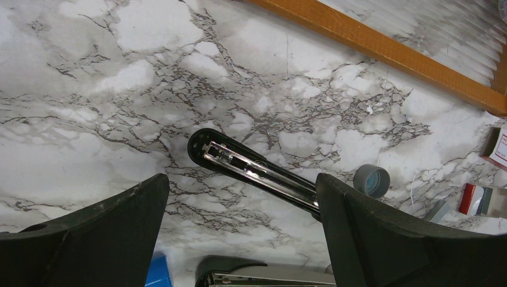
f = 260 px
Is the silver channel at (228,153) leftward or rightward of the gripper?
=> left
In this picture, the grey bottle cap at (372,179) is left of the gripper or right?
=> right
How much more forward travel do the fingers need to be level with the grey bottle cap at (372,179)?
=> 5.6 cm
